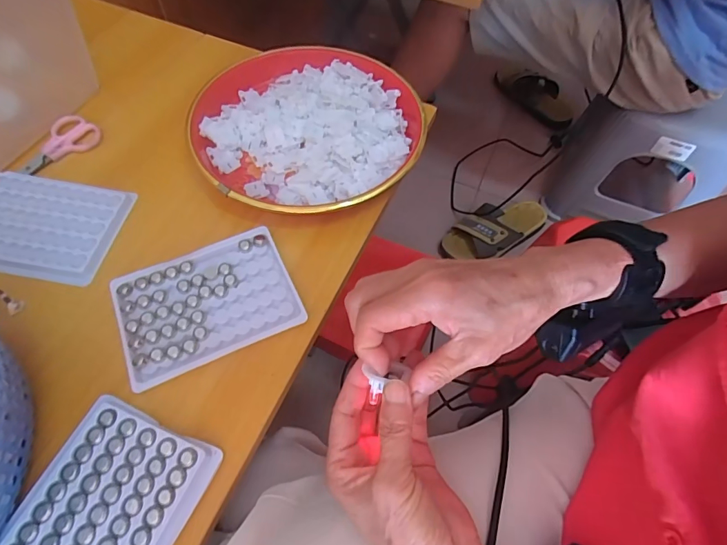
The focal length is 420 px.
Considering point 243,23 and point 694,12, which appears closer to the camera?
point 694,12

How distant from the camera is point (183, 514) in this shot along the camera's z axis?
251 millimetres

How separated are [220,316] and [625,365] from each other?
0.316 m

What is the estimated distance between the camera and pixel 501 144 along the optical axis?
1057 mm

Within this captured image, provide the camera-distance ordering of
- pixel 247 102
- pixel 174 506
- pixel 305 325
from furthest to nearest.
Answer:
pixel 247 102
pixel 305 325
pixel 174 506

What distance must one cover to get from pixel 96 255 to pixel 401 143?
28.0 cm

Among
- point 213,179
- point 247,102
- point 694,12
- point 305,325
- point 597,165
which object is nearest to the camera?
point 305,325

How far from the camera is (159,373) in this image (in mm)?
295

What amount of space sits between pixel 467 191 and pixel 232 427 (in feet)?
2.886

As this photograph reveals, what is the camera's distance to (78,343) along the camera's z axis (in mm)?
313

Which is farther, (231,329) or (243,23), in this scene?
(243,23)

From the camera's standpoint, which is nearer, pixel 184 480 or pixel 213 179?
pixel 184 480

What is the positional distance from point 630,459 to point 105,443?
0.346 m

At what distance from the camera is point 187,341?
11.95 inches

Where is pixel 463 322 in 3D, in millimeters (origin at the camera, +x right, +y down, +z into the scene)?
(55, 28, 232)

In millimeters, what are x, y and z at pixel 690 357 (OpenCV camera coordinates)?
(200, 52, 255)

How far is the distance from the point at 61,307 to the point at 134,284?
0.192ft

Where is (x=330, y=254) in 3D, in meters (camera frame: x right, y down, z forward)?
(-0.028, -0.016, 0.359)

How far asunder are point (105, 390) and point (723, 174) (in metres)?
1.004

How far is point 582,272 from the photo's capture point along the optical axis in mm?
244

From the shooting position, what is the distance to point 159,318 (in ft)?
1.029

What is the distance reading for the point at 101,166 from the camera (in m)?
0.391

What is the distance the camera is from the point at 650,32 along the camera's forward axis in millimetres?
619
